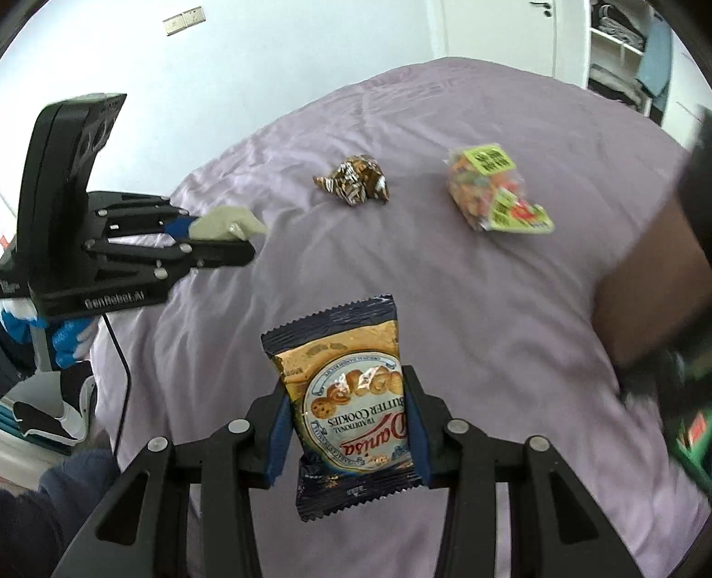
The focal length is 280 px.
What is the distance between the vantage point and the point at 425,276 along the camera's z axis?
9.20 inches

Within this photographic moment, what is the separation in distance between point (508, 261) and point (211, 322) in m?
0.28

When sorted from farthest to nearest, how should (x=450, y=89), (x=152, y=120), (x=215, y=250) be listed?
1. (x=152, y=120)
2. (x=450, y=89)
3. (x=215, y=250)

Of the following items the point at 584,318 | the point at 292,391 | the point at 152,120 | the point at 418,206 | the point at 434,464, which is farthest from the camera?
the point at 152,120

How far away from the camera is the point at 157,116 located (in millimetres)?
716

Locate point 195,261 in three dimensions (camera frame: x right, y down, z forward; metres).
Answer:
(-0.094, -0.017, 0.147)

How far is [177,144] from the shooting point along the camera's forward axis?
2.767ft

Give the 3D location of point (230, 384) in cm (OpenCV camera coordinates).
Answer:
(-10.2, 7.6, 20.3)

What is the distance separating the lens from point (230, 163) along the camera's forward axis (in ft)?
1.43

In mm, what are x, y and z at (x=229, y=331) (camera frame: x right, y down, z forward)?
(-113, 37, 232)

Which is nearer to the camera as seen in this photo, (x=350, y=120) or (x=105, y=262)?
(x=105, y=262)

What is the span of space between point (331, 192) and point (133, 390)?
0.30 meters

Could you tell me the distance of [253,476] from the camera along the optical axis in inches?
2.42

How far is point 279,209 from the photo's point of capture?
31.4 cm

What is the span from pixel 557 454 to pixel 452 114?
50.9cm

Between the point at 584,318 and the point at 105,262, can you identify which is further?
the point at 584,318

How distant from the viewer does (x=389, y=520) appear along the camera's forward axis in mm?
130

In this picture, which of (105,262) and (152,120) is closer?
(105,262)

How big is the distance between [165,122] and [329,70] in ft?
2.76

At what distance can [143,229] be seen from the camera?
0.515ft

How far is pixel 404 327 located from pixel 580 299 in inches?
6.75

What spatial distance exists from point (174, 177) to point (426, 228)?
3.611 ft

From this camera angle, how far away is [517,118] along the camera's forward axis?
15.13 inches
